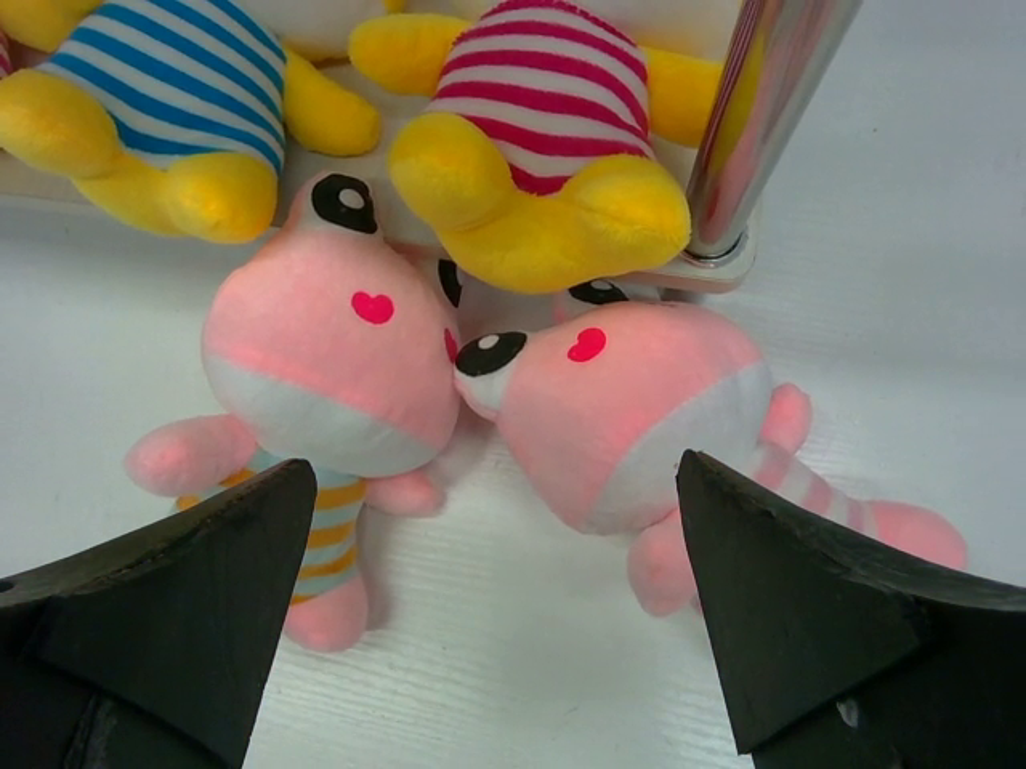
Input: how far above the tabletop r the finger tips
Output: 16.0 centimetres
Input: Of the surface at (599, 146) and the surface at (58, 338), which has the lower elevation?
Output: the surface at (58, 338)
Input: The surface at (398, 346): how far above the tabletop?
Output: 8.7 centimetres
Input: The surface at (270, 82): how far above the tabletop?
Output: 10.8 centimetres
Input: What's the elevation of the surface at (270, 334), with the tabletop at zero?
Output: 10.8 centimetres
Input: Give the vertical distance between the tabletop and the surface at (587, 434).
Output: 8.9 centimetres
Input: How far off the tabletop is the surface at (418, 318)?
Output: 8.0 centimetres
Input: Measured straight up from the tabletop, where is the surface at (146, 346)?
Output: 0.0 centimetres
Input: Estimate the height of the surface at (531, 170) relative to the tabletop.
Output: 12.9 centimetres
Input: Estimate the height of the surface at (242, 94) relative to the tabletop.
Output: 11.8 centimetres
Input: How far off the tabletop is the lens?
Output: 30.9 centimetres
